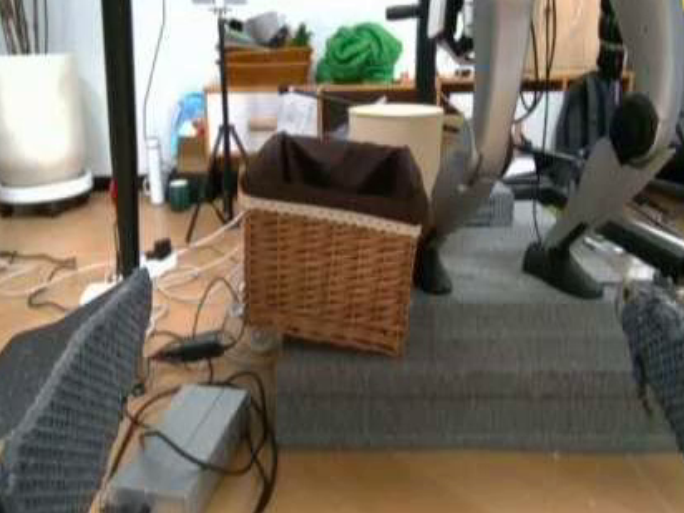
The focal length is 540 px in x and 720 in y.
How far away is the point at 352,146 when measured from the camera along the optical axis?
126.2 cm

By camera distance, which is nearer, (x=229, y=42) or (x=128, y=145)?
(x=128, y=145)

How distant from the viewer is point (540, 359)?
3.072 ft

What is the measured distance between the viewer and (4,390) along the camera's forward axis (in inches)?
3.05

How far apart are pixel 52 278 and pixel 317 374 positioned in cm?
110.4

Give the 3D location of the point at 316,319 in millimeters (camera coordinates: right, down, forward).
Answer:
(-45, 84, 945)

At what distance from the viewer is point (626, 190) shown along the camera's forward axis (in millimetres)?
1066

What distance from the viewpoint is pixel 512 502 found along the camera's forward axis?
0.821 meters

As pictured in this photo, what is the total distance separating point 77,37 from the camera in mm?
2482

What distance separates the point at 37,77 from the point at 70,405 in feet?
7.862

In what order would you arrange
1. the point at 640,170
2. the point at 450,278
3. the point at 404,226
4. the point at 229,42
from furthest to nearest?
the point at 229,42
the point at 450,278
the point at 640,170
the point at 404,226

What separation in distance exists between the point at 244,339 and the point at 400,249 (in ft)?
1.708

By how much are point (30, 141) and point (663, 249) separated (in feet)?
7.261

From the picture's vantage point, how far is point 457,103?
2.213 meters

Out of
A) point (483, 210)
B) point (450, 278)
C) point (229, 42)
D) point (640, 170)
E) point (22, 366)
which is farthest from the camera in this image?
point (229, 42)

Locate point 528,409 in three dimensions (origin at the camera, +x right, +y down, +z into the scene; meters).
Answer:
(0.316, 0.194, 0.909)

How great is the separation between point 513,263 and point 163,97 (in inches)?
72.45

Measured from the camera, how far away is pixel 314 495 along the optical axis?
835mm

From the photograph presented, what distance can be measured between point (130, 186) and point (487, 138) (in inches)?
25.16

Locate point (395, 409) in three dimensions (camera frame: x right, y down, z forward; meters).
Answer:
(0.092, 0.196, 0.915)

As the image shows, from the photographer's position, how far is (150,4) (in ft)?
8.030

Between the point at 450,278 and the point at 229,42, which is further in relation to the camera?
the point at 229,42

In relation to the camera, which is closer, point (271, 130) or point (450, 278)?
point (450, 278)
